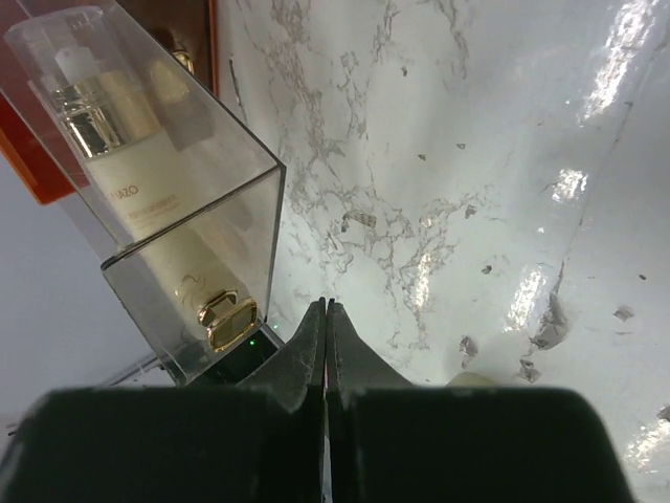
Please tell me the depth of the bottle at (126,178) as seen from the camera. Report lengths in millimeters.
Around 195mm.

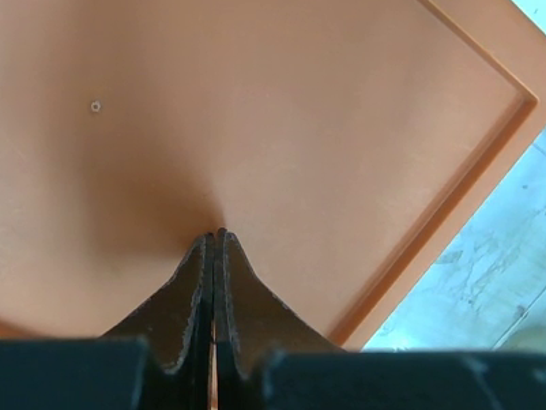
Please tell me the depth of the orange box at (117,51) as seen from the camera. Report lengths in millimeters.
Around 118mm.

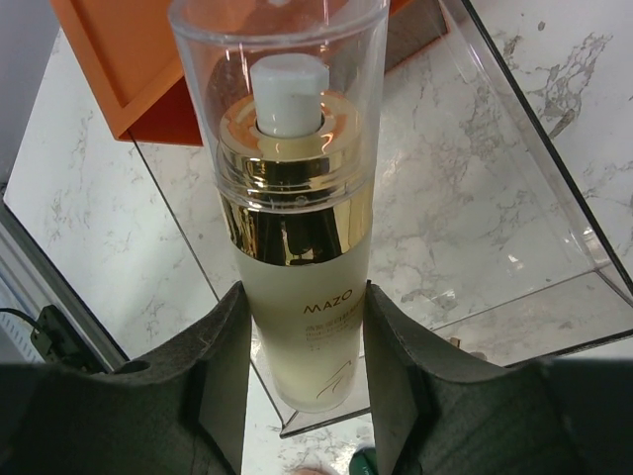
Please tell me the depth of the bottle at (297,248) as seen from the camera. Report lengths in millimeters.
Around 105mm.

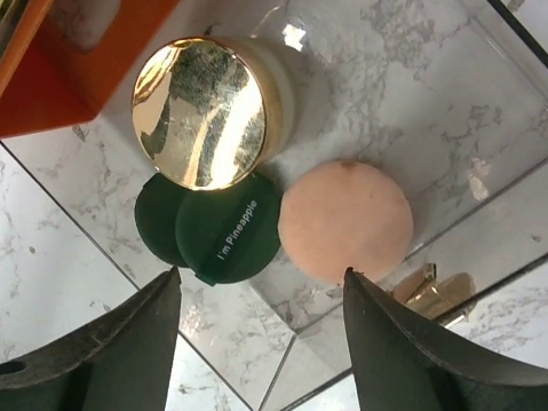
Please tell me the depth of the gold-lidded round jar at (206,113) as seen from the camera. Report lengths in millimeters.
Around 161mm.

